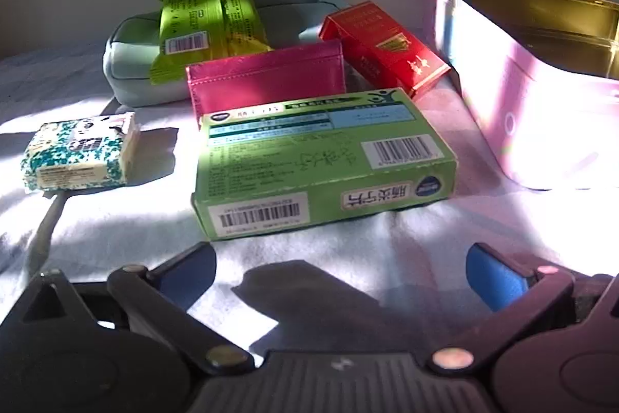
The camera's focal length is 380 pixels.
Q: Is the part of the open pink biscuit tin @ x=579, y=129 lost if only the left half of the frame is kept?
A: Yes.
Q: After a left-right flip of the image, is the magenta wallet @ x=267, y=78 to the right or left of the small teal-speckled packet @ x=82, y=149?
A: Left.
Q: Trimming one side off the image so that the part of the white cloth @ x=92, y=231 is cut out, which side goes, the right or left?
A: Left.
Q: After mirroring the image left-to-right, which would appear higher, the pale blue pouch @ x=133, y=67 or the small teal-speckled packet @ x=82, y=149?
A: The pale blue pouch.
